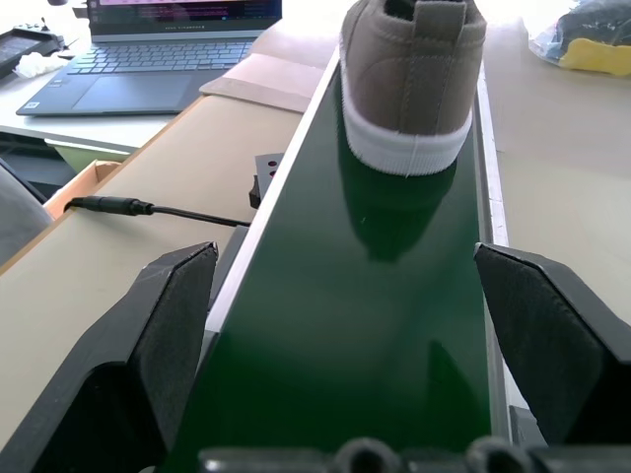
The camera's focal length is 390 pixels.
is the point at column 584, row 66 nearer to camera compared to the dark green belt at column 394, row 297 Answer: no
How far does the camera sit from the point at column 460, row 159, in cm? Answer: Around 17.6 centimetres.
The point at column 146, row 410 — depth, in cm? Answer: I'd say 6.3 centimetres.
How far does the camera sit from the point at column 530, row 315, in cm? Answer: Depth: 7.7 centimetres.
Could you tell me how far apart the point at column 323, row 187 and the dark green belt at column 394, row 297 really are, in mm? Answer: About 59 millimetres, straight-line.
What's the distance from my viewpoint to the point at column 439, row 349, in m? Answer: Approximately 0.113 metres.
